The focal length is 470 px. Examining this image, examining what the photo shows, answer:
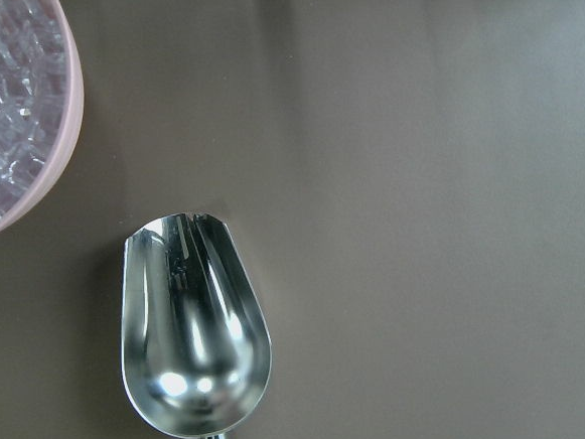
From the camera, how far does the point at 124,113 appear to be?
33.3 centimetres

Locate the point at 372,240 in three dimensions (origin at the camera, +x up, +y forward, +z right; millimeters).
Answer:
(-16, 354, 60)

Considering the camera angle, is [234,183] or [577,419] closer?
[234,183]

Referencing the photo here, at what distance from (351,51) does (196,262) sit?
0.19 m

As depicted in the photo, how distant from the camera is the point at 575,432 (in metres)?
0.38

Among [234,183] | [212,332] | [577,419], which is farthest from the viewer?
[577,419]

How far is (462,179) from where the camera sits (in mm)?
361

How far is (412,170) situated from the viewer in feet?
1.17

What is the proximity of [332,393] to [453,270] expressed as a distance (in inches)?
5.22

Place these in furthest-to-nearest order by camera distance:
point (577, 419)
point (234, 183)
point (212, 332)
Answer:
point (577, 419)
point (234, 183)
point (212, 332)

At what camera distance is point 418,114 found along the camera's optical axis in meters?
0.36

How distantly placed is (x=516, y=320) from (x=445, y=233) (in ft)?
0.30

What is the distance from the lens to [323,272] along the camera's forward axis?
351mm

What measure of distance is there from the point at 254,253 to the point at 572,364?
0.27 m

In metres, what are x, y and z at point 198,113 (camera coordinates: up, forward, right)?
(0.077, 0.338, -0.068)

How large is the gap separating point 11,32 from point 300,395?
307 mm

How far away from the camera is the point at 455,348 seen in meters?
0.36

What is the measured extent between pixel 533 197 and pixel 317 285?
183 millimetres

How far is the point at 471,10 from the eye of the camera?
14.09 inches

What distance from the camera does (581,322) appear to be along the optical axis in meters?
0.37

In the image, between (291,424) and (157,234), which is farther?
(291,424)

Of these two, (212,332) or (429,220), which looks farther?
(429,220)

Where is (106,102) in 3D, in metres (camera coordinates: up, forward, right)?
(0.084, 0.331, -0.133)
